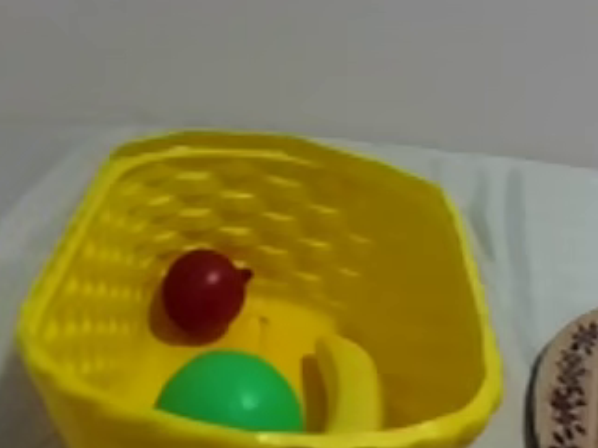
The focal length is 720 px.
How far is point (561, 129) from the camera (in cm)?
63.2
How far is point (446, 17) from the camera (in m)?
0.577
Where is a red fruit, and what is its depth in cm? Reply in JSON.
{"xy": [203, 281], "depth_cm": 39.2}
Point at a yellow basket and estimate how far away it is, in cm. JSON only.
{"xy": [342, 229], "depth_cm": 41.6}
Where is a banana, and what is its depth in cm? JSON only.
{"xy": [346, 365], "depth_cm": 36.9}
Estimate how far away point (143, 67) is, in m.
0.615
